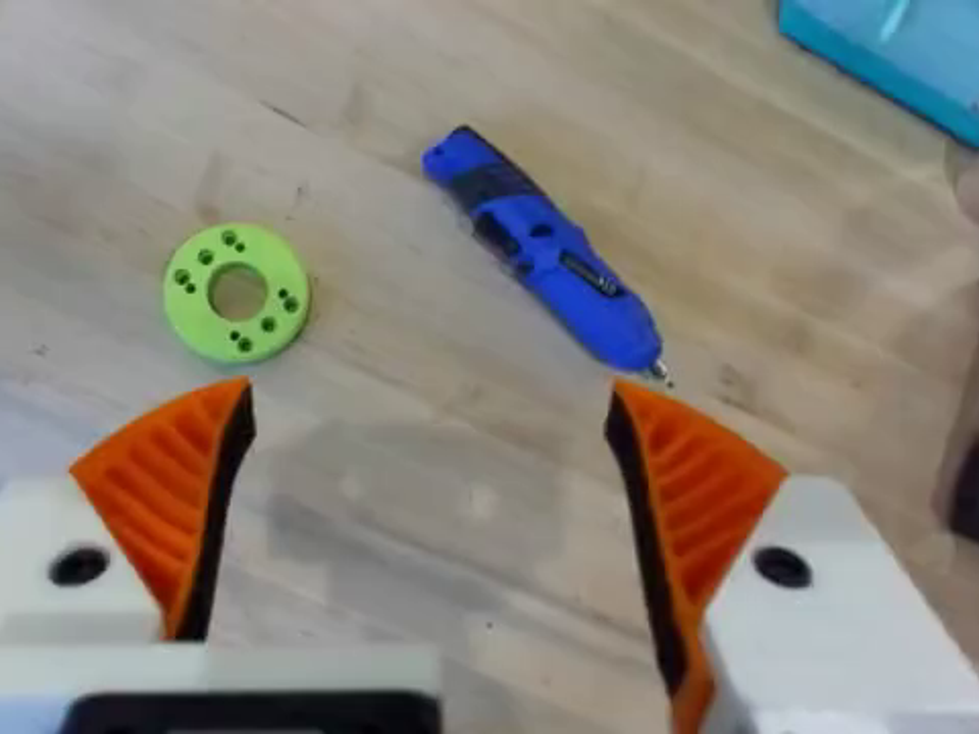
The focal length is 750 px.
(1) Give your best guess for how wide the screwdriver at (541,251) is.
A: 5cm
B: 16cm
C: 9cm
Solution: A
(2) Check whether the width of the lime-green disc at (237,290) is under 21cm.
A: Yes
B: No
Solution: A
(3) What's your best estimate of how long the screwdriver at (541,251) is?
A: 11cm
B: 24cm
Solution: B
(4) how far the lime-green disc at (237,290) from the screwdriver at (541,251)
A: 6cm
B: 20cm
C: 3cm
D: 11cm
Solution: B
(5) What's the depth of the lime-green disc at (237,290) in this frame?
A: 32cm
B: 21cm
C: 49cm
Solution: C
